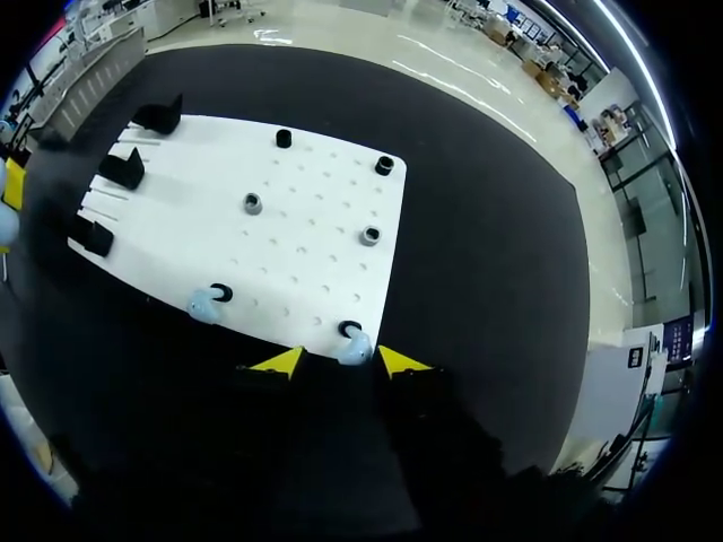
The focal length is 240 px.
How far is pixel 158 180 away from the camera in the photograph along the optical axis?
138 mm

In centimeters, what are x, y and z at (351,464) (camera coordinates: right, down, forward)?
(0.3, 14.2, 12.4)

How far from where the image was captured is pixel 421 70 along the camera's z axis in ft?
4.53

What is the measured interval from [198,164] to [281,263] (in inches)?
4.27

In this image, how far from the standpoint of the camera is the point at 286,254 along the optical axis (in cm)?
14.7

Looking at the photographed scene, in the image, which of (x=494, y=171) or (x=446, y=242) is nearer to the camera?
(x=446, y=242)

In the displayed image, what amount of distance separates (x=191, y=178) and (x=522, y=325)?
0.32 m

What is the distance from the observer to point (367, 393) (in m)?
0.14

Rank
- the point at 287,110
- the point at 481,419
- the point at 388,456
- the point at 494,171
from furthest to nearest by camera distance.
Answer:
the point at 494,171, the point at 287,110, the point at 481,419, the point at 388,456

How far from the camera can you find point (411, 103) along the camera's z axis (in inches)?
8.66

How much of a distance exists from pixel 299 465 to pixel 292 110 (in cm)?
28.9

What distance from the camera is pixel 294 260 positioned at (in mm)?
147

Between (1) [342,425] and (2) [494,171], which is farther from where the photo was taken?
(2) [494,171]

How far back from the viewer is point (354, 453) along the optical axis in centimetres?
12.7

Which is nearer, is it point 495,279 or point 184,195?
point 184,195

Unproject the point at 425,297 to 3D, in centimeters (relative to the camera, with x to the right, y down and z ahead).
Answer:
(5.5, 2.4, 16.5)

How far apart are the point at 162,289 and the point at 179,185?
7.9cm

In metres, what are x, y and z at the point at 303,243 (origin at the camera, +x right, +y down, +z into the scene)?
(-0.029, -0.013, 0.151)

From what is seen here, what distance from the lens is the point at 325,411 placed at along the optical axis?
0.434ft

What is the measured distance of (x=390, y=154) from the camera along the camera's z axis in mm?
190

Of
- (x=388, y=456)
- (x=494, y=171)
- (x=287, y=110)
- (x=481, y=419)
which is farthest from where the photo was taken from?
(x=494, y=171)

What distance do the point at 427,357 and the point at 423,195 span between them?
0.13 m

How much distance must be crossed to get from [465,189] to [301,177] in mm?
151
